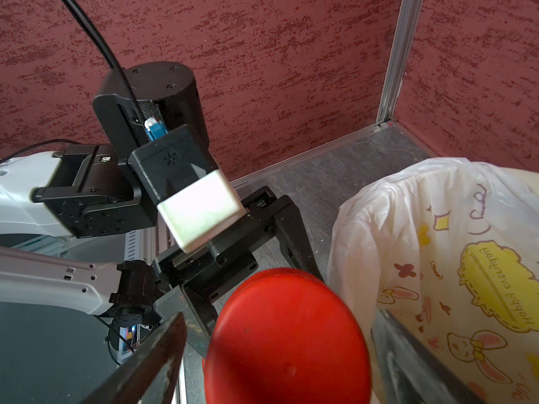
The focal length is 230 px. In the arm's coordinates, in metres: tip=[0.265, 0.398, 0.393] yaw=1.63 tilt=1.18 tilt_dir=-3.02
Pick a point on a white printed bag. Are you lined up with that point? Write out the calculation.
White printed bag: at (447, 245)
Where the gripper would land, going straight down: (278, 326)
Gap right in the picture ≈ 0.165 m
Gap up in the picture ≈ 0.101 m
Picture right, in the arm's axes = (cos(yaw), sin(yaw)) = (cos(1.63), sin(1.63)) = (-0.059, 0.998)
Picture up, in the arm's axes = (-sin(yaw), cos(yaw)) = (-0.998, -0.059)
Move = gap right * picture right + gap up * picture up = 0.165 * (-0.059, 0.998) + 0.101 * (-0.998, -0.059) = (-0.111, 0.159) m
New position = tip + move = (0.265, 0.398) + (-0.111, 0.159) = (0.154, 0.557) m
Length of the move = sqrt((-0.111)^2 + 0.159^2) = 0.194 m
Lined up (within 0.02 m)? 0.194 >= 0.02, so no
